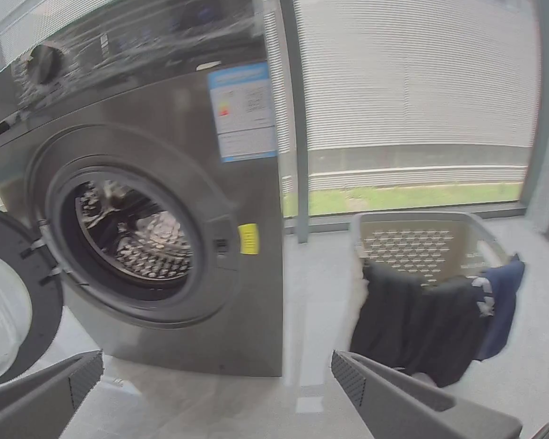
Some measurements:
**Question:** Roughly how far is point (131, 327) from point (286, 67) in the actual scene? Tell me briefly.
**Answer:** Estimated: 94.2 cm.

**Question:** What's the extra depth of point (325, 150) beyond point (144, 221)? Tell me briefly.
**Answer:** 46.7 cm, approximately.

**Question:** Which object has the greater depth, point (255, 100) or point (286, 67)? Tell me briefly.
**Answer:** Looks like point (286, 67).

**Question:** Find the depth of point (56, 144). Tell me briefly.
**Answer:** Estimated at 27.4 cm.

